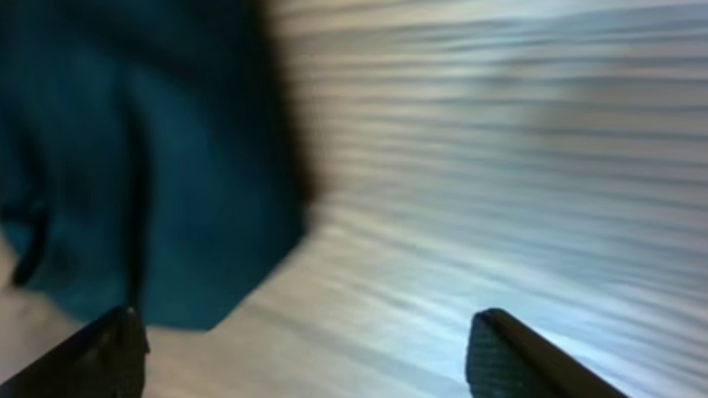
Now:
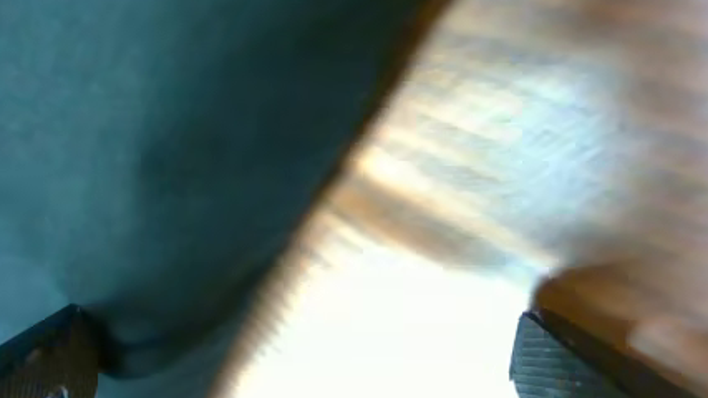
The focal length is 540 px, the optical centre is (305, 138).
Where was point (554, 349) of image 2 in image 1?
on the gripper
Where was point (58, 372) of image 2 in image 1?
on the gripper
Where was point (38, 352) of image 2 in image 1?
on the gripper
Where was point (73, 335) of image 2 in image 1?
on the gripper
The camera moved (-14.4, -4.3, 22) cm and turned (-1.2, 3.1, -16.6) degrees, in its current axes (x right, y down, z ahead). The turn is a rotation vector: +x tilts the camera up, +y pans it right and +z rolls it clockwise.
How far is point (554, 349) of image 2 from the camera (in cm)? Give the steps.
In image 1: it moves with the camera, so can't triangulate
Depth by eye ≈ 8.0 cm
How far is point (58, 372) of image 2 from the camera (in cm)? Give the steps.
In image 1: it moves with the camera, so can't triangulate
Depth by eye ≈ 8.0 cm
